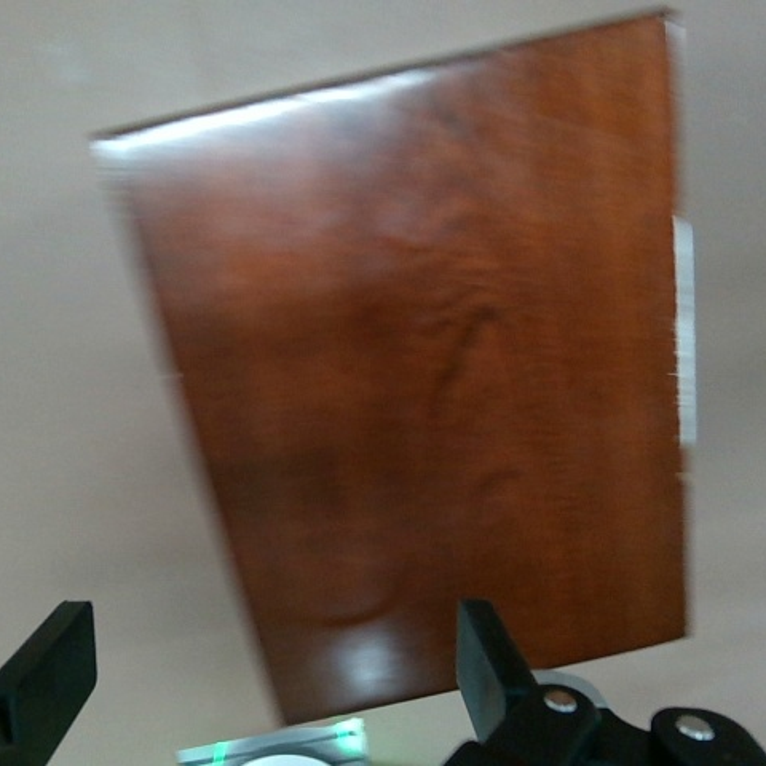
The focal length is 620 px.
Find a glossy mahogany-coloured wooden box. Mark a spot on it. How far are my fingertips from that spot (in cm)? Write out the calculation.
Where the fingertips would meet: pixel (278, 623), depth ~ 16.4 cm
Glossy mahogany-coloured wooden box: pixel (410, 267), depth ~ 29.2 cm
Forward = object depth - fingertip depth = 29.2 - 16.4 = 12.8 cm
Right of the fingertips ~ 5.4 cm
Down from the fingertips ~ -12.0 cm
Distance = sqrt(forward**2 + right**2 + down**2) = sqrt(12.8**2 + 5.4**2 + (-12.0)**2) = 18.4 cm
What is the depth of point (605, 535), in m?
0.343
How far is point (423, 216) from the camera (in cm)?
28.5
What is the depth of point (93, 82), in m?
0.447
